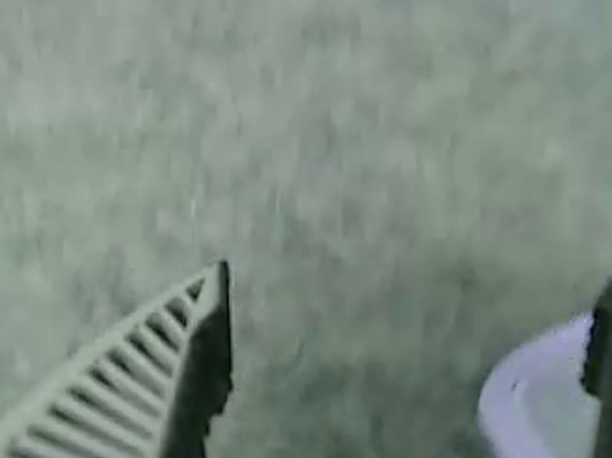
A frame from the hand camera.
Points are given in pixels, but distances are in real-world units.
The spot at pixel column 445, row 345 lies at a distance from the spot at pixel column 6, row 352 of about 11.9 cm.
The spot at pixel column 23, row 259 lies at a distance from the spot at pixel column 313, row 334 of about 8.4 cm.
The spot at pixel column 482, row 280 lies at a distance from the spot at pixel column 84, row 116 of about 13.3 cm.
From where the picture was taken, the spot at pixel column 313, row 334 is about 23.7 cm away.
The spot at pixel column 23, row 259 lies at roughly 23.9 cm from the camera.
